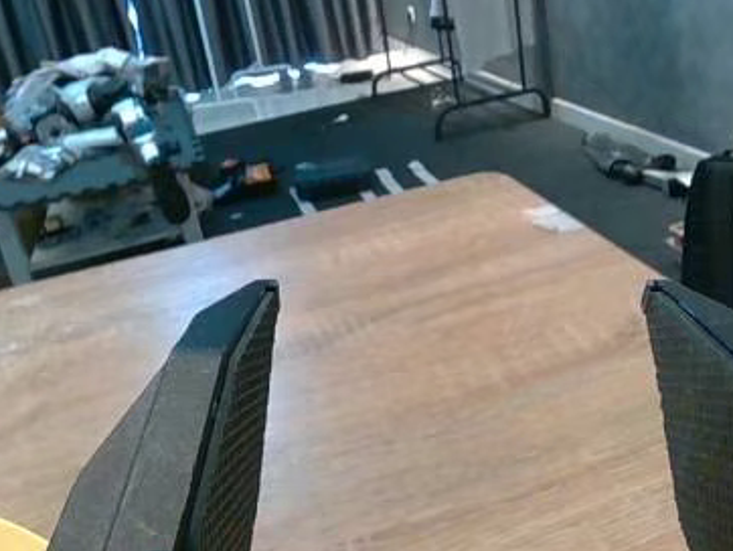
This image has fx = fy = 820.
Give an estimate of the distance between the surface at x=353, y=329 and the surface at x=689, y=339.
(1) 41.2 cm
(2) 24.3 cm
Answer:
1
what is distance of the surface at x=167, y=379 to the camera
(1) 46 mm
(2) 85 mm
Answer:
2
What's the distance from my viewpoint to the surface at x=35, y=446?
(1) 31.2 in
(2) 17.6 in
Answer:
2
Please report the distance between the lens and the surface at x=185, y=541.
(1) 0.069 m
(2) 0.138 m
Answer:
1
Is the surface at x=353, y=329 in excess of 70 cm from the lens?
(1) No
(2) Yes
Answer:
1
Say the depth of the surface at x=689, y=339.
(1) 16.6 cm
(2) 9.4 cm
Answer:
2
